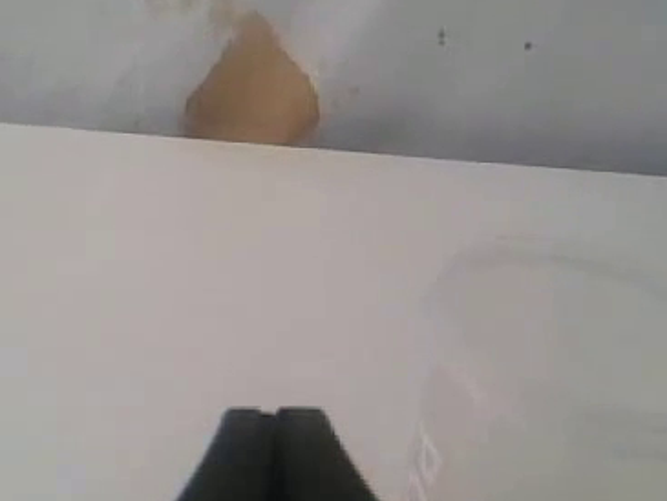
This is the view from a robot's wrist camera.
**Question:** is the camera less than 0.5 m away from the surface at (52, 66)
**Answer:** nope

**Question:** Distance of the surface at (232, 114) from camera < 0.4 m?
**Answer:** nope

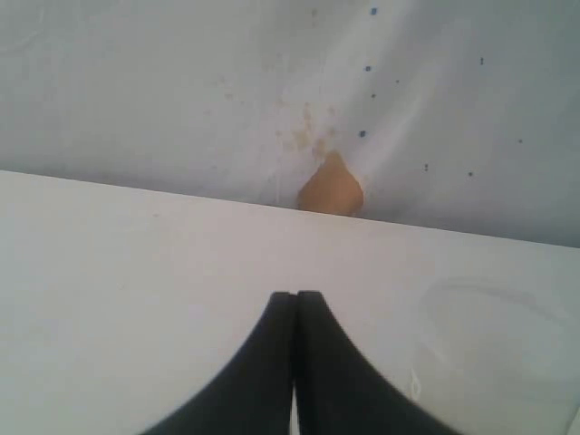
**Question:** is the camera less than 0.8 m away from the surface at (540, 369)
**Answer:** yep

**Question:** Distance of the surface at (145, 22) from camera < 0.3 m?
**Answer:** nope

